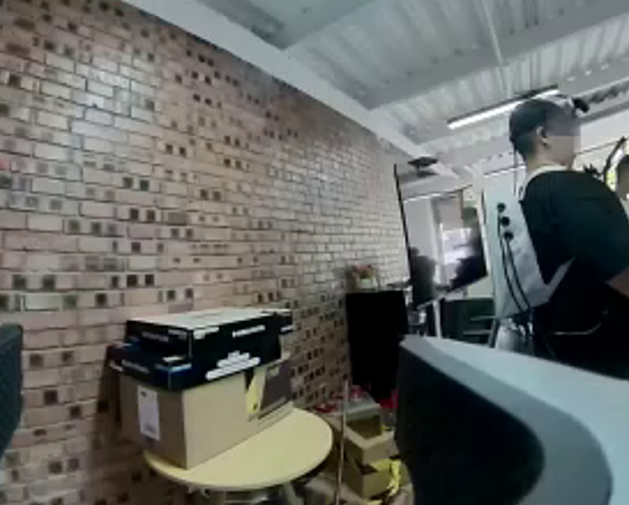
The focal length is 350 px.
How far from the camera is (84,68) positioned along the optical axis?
954mm

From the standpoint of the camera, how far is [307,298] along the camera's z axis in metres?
2.021

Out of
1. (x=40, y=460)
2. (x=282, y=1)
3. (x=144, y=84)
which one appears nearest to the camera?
(x=40, y=460)

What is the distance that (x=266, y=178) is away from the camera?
5.974 ft

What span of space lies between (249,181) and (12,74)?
1.171 metres

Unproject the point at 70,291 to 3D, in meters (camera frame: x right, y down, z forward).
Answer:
(-0.735, 0.158, 0.920)

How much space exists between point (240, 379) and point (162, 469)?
1.111ft

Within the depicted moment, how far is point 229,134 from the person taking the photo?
1.602m

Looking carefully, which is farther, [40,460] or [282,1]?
[282,1]

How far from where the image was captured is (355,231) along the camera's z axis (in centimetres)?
264.9

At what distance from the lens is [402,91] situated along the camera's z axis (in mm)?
3206

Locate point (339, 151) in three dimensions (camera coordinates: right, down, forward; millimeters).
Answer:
(212, -752, 2629)

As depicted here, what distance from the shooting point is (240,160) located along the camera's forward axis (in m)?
1.657

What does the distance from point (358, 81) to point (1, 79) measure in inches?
118.91

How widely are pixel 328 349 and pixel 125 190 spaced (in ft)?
4.954

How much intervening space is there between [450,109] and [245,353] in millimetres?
4013

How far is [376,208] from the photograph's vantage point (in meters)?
3.065

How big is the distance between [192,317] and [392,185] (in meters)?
2.784

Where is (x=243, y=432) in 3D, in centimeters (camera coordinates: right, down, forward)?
(-19.0, 55.8, 105.0)

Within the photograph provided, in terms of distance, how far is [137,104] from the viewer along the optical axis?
1156mm

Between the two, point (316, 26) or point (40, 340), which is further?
point (316, 26)

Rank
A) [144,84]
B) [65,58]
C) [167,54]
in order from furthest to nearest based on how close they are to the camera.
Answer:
[167,54] > [144,84] > [65,58]

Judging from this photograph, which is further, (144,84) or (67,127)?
(144,84)
